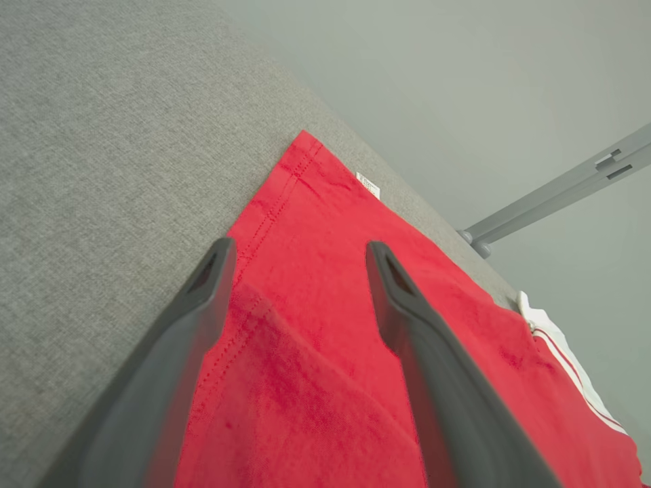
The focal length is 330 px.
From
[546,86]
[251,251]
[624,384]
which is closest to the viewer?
[251,251]

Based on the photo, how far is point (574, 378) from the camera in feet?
0.970

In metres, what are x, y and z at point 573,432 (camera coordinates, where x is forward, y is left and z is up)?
(0.253, -0.178, -0.136)

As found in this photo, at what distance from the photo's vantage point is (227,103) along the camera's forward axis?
0.206 metres

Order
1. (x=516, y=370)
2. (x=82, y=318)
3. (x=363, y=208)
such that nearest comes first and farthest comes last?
(x=82, y=318), (x=363, y=208), (x=516, y=370)

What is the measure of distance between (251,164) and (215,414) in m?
0.131

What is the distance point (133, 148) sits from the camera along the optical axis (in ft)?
0.484

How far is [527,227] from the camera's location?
2.100 feet

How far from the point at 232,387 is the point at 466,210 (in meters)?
0.602

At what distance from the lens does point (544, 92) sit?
487mm

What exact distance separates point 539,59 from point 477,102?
0.089 metres

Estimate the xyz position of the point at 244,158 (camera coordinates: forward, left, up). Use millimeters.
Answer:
(189, 47, 50)

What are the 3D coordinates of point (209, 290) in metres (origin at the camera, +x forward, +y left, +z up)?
(0.083, 0.029, -0.012)

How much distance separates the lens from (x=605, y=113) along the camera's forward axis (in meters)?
0.484

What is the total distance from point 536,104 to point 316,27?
35.0cm

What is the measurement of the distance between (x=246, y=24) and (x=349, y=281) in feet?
1.780

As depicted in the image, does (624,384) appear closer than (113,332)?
No

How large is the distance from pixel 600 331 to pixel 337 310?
80.6 centimetres

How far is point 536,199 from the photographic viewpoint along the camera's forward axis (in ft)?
1.950

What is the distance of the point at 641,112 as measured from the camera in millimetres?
471

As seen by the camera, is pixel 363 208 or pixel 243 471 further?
pixel 363 208

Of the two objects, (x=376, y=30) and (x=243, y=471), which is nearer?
(x=243, y=471)

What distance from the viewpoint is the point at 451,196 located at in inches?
24.64
